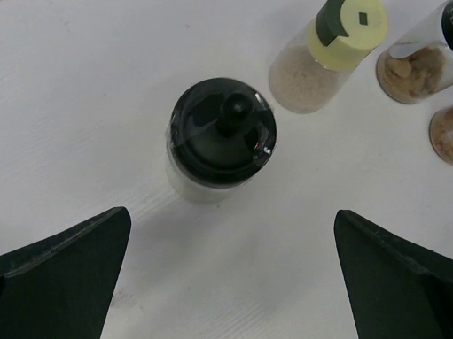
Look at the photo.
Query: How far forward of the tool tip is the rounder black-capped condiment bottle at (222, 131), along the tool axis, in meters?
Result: Approx. 0.053m.
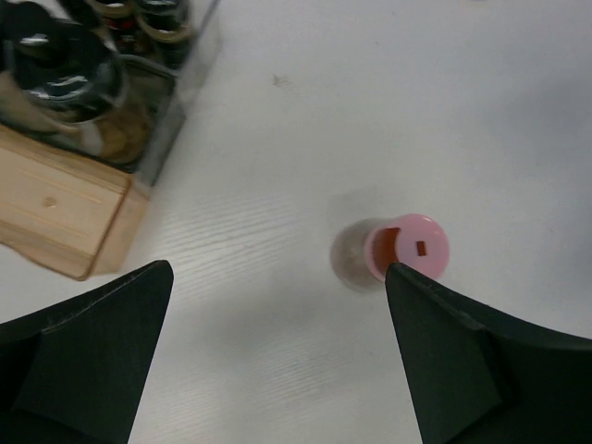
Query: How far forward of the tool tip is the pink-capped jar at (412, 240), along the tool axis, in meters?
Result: Approx. 0.057m.
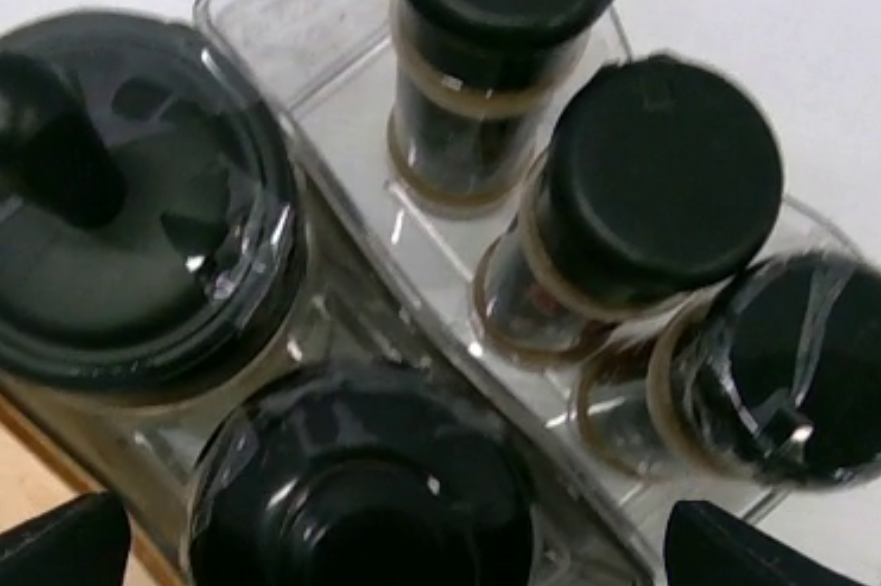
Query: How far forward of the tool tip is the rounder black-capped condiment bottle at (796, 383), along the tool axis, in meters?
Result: Approx. 0.018m.
